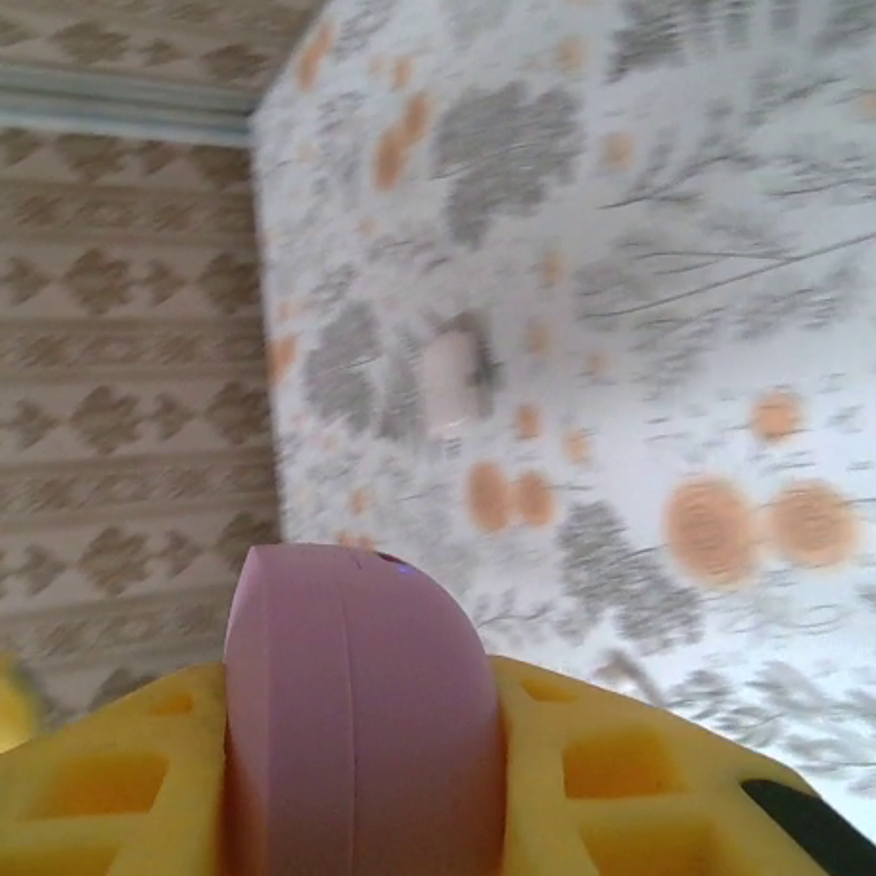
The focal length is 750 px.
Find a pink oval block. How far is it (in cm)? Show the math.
Pixel: (367, 756)
Edges: (229, 710), (497, 710)
Apparent span = 497 − 229 = 268 px
Physical span ≈ 2.8 cm
Distance = focal length × physical span ÷ apparent span = 750 × 2.8 ÷ 268 = 7.8 cm
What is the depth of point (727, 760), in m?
0.067
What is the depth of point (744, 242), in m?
0.266
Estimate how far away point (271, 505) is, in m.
0.820
